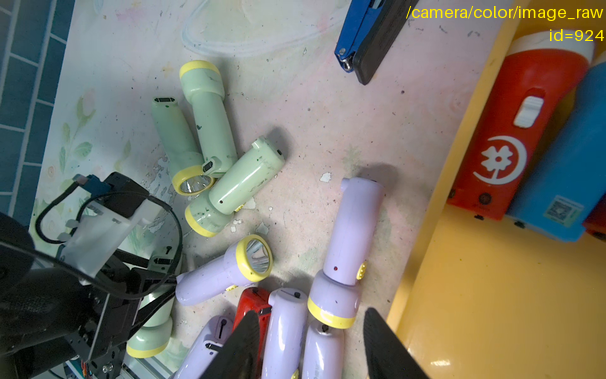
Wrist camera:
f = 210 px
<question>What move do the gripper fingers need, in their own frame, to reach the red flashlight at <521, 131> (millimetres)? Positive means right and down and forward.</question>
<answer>[+146, -60, +88]</answer>
